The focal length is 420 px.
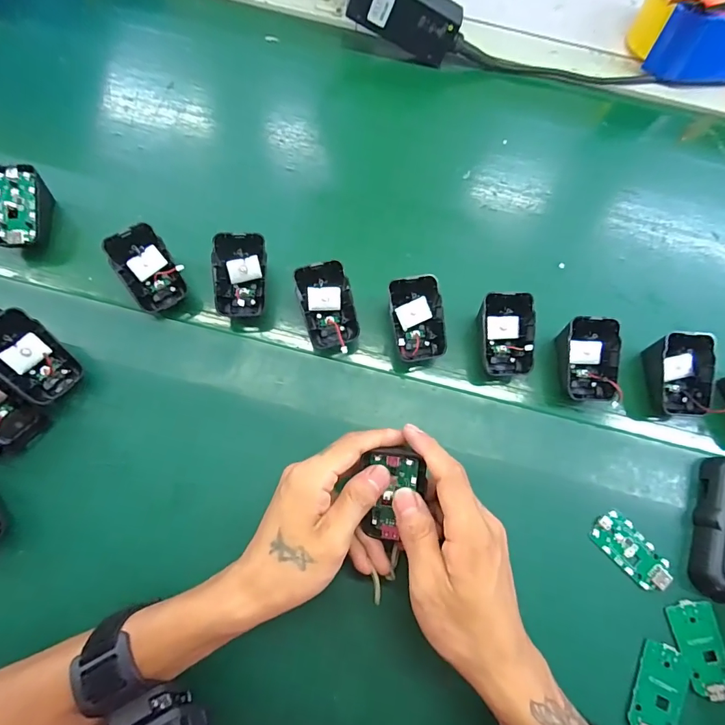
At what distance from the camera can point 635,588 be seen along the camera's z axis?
0.32m

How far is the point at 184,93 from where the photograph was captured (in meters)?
0.47

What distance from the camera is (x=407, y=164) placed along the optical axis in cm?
55.2

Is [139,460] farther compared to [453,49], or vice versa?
[453,49]

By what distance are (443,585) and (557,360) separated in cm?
22.4

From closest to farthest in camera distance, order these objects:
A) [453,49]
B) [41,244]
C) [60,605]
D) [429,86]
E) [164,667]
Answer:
[164,667] → [60,605] → [41,244] → [453,49] → [429,86]

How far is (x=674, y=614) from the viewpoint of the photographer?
313 mm

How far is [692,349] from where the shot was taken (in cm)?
36.1

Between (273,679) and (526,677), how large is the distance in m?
0.17

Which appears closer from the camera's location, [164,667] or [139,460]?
[164,667]

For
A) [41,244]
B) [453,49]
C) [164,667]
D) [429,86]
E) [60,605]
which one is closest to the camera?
[164,667]

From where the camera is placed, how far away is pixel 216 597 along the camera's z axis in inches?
9.52

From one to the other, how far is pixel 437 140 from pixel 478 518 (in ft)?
1.55

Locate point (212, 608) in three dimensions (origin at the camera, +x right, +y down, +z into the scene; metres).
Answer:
(-0.088, 0.144, 0.239)

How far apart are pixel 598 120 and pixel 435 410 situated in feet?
1.35

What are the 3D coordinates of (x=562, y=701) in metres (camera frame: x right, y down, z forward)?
(0.121, 0.206, 0.247)

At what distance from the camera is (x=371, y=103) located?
1.809ft

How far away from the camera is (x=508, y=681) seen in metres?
0.23

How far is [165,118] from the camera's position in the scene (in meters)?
0.45

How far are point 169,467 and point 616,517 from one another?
369 millimetres

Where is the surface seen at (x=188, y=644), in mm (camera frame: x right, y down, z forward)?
(-101, 164, 236)

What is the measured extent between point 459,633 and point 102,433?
304 mm

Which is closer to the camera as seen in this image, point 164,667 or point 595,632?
point 164,667
